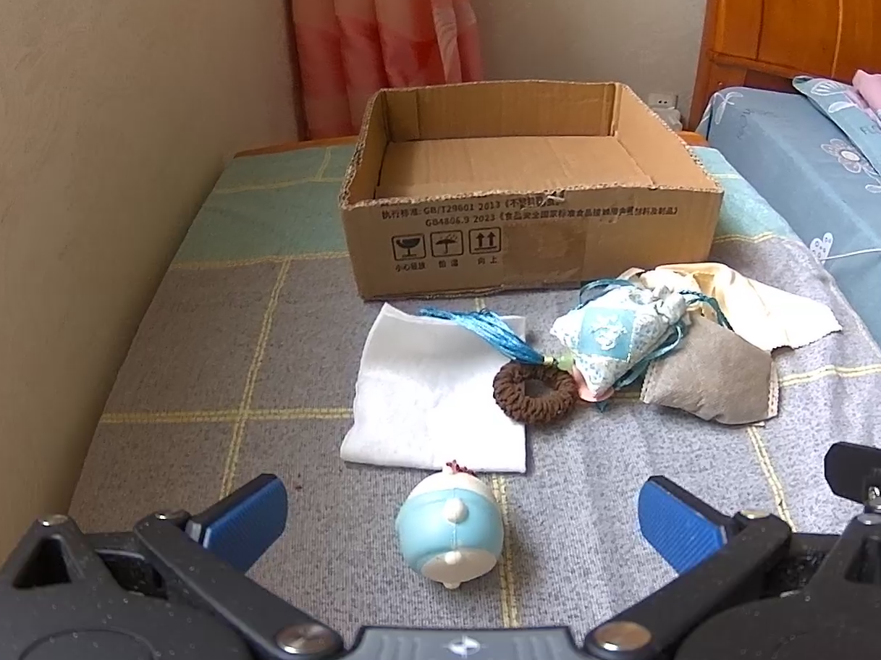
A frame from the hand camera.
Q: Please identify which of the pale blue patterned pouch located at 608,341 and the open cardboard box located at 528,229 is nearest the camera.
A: I'd say the pale blue patterned pouch.
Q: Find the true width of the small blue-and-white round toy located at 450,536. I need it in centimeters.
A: roughly 4.6 cm
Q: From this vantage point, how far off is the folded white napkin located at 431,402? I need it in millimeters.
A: Approximately 302 mm.
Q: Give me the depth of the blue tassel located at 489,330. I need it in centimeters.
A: Close to 29.8 cm.
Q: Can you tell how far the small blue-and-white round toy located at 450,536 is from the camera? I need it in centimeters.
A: About 20.7 cm.
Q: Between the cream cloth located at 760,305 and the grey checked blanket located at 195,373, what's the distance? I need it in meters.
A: About 0.394 m.
